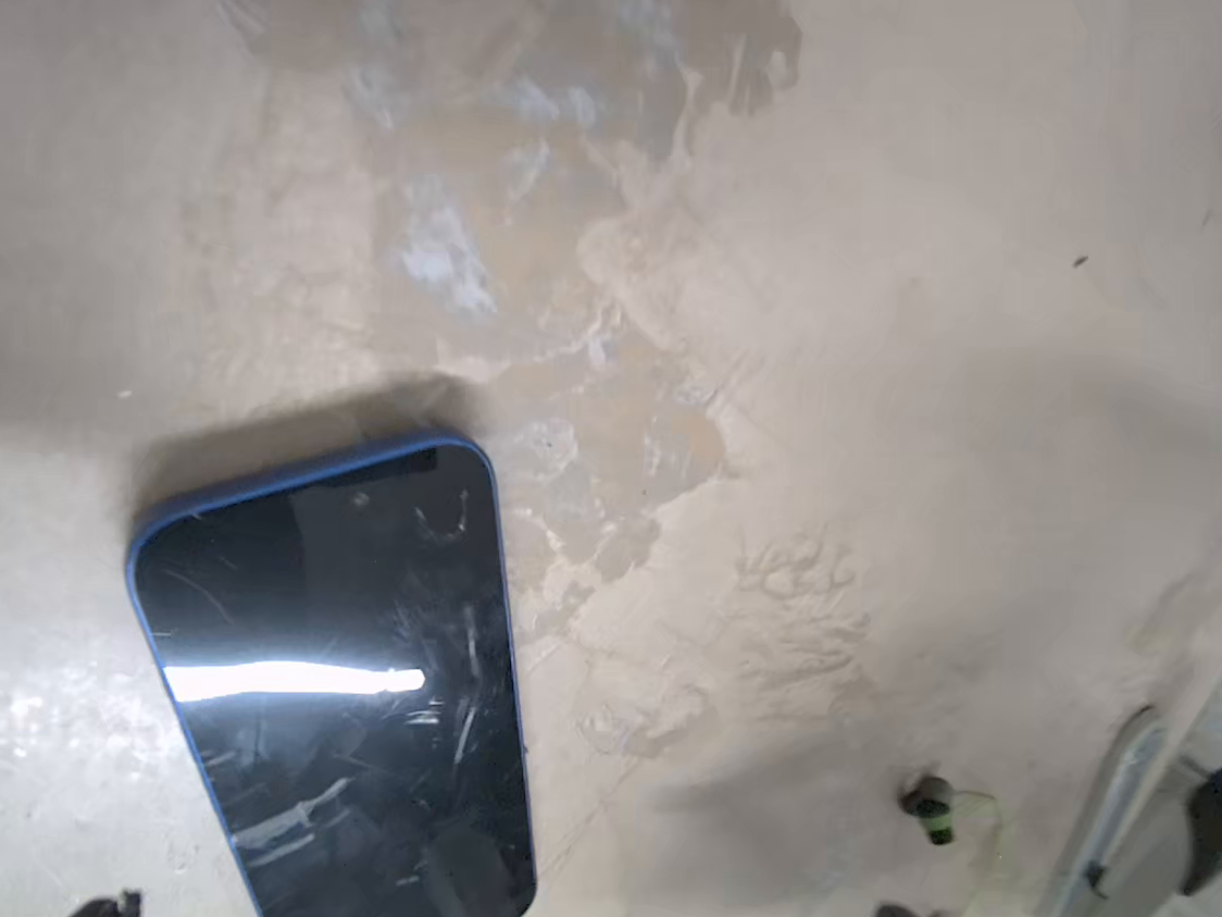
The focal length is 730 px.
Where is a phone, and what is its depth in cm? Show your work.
Position in the image: (313, 581)
Endpoints: (201, 772), (514, 686)
Size in the image = sqrt((514 - 201)^2 + (772 - 686)^2) = 325 px
Actual size ≈ 6.7 cm
Distance = focal length * actual size / size in the image = 730 * 6.7 / 325 = 15.0 cm
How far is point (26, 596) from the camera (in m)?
0.125
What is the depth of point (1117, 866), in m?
0.402
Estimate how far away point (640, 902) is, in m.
0.236
